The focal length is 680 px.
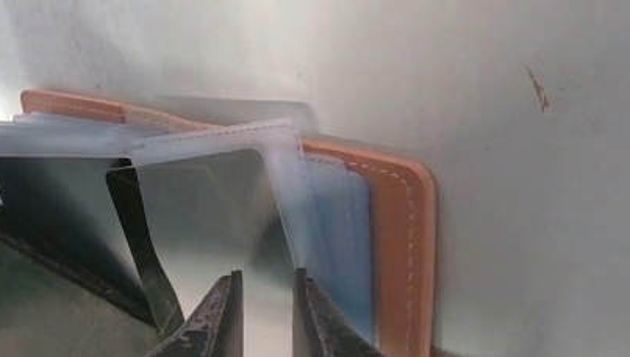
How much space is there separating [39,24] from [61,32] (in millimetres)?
14

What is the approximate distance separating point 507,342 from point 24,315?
13.2 centimetres

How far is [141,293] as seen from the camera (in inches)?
7.31

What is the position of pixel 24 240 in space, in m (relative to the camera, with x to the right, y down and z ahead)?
(-0.080, 0.017, 0.180)

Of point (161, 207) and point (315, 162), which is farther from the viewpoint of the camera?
point (161, 207)

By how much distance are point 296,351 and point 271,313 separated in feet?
0.05

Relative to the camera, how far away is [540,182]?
0.360 ft

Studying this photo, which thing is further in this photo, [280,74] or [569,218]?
[280,74]

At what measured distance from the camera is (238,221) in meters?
0.15

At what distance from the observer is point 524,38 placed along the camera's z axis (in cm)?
10.4

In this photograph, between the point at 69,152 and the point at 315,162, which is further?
the point at 69,152

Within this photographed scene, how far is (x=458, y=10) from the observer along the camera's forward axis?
11.1cm

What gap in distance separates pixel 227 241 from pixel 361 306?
1.46 inches

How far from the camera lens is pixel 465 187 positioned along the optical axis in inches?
4.71

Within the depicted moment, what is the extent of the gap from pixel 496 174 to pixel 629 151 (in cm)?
2.2

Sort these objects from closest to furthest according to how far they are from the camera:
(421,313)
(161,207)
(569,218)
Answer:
(569,218), (421,313), (161,207)

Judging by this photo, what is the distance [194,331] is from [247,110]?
0.06 metres

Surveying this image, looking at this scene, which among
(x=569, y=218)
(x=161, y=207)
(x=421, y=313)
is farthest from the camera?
(x=161, y=207)

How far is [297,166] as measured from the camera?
140mm

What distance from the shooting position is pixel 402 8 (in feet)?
0.39

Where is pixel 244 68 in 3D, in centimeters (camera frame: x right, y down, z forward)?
(-1.6, -2.4, 15.0)

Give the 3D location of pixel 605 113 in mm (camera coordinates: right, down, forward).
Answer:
(41, -9, 100)

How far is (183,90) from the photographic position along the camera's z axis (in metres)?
0.17
